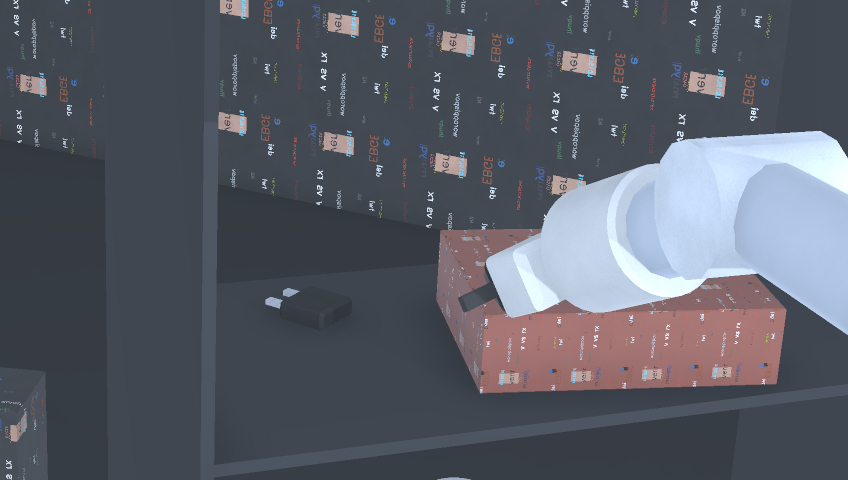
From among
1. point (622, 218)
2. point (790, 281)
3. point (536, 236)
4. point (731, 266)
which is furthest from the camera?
point (536, 236)

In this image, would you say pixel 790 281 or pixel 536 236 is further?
pixel 536 236

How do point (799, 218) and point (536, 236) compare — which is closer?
point (799, 218)

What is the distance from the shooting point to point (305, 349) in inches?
50.50

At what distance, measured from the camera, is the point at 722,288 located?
1.277 metres

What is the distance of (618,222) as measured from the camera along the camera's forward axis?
2.940 ft

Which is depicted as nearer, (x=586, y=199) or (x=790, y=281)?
(x=790, y=281)

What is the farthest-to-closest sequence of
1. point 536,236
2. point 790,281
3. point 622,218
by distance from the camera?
point 536,236 > point 622,218 > point 790,281

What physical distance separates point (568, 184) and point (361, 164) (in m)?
0.510

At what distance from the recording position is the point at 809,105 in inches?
57.91

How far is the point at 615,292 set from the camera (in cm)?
91.8

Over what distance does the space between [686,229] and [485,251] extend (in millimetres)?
489

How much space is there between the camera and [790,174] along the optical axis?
802mm

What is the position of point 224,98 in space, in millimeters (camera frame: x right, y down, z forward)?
(-474, -336, 4325)

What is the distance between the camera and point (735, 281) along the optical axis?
1.291 m

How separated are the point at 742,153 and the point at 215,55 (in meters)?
0.336

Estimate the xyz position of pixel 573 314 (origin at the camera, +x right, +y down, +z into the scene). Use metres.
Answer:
(0.100, 0.050, 1.221)

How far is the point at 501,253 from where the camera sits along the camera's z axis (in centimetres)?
96.8

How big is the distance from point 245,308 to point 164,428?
166 mm

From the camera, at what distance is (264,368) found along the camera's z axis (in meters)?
1.250

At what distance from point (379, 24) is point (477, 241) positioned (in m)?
2.802

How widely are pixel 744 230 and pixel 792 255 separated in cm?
4.8

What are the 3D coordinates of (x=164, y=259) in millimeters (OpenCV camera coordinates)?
(-166, 12, 1160)
